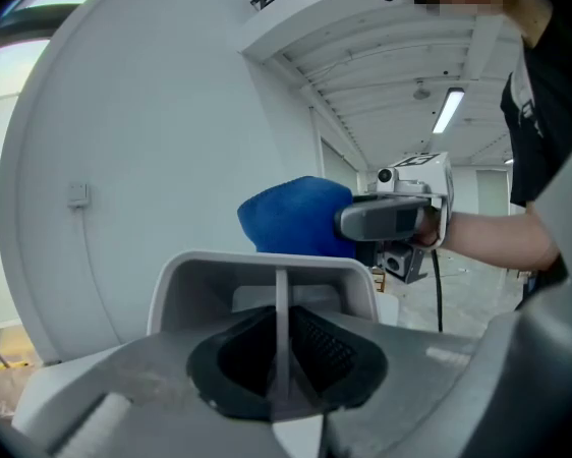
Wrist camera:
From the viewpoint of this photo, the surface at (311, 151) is 156 cm away.
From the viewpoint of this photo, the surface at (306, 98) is 140 cm away.
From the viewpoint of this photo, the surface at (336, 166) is 271 cm away.
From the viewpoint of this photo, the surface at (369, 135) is 253 cm away.
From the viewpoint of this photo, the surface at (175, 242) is 57 cm away.
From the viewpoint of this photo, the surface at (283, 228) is 11 cm away.
